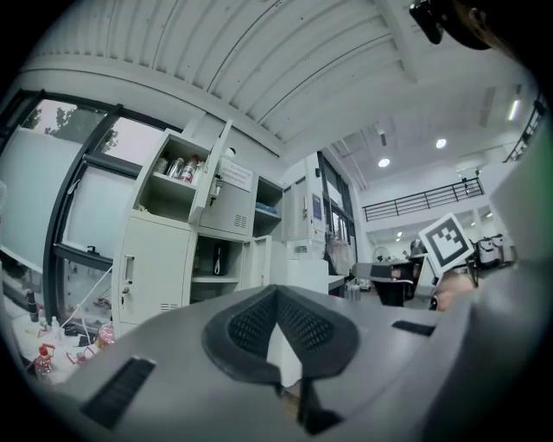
<question>From the camera, how far is point (312, 186)?</question>
<answer>91.6 inches</answer>
<question>Determine whether the cabinet seen at (155, 258) is positioned at a distance of less than 32 inches from the camera.</question>
<answer>yes</answer>
